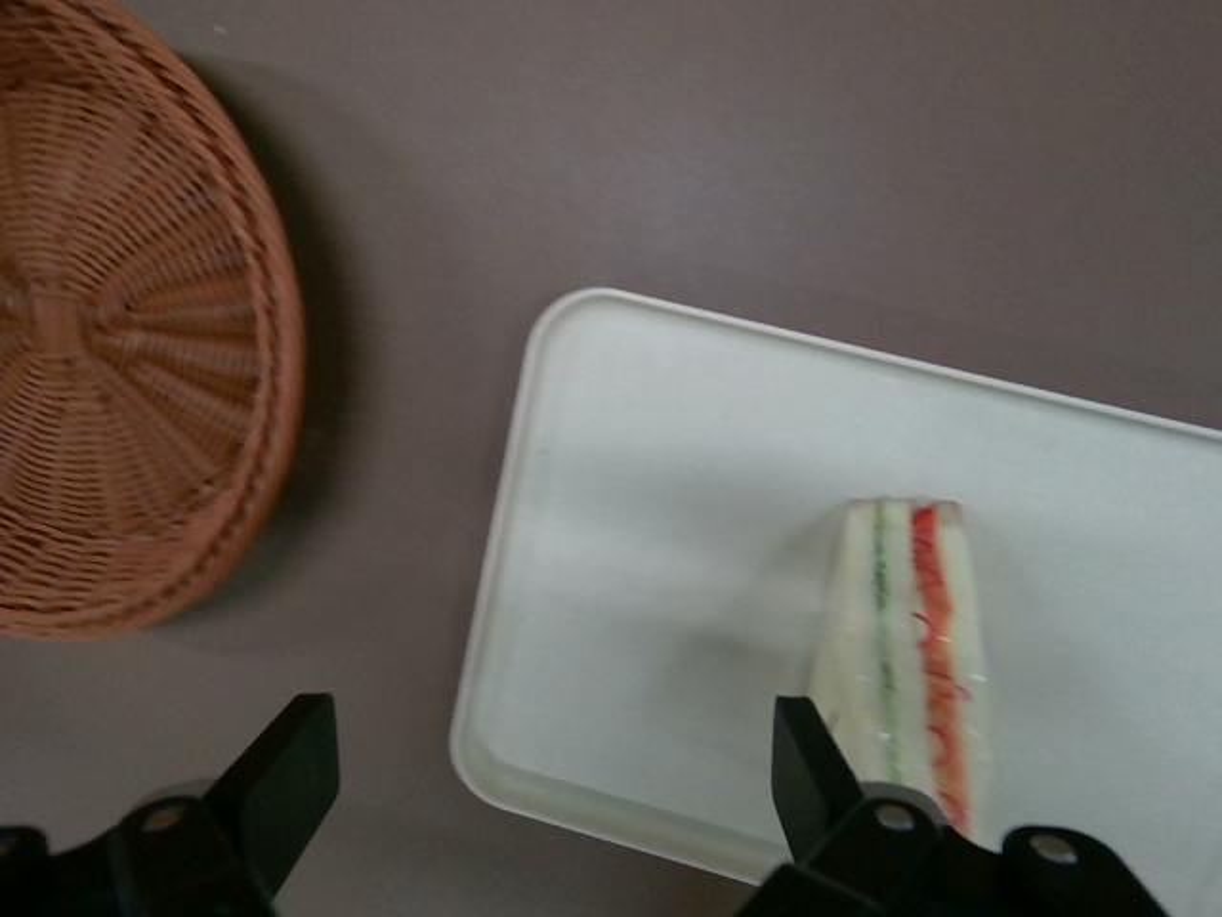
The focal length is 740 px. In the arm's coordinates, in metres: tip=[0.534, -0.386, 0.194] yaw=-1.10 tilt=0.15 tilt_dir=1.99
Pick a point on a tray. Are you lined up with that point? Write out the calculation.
Tray: at (650, 575)
Spot straight below the gripper: (649, 516)
Gap right in the picture ≈ 0.000 m
Gap up in the picture ≈ -0.029 m
Picture right, in the arm's axes = (cos(yaw), sin(yaw)) = (cos(-1.10), sin(-1.10)) = (0.454, -0.891)
Picture up, in the arm's axes = (-sin(yaw), cos(yaw)) = (0.891, 0.454)
Move = gap right * picture right + gap up * picture up = 0.000 * (0.454, -0.891) + (-0.029) * (0.891, 0.454) = (-0.026, -0.013) m
Goal = tip + move = (0.534, -0.386) + (-0.026, -0.013) = (0.508, -0.399) m
Length of the move = sqrt((-0.026)^2 + (-0.013)^2) = 0.029 m
Lined up (within 0.02 m)? 0.029 >= 0.02, so no
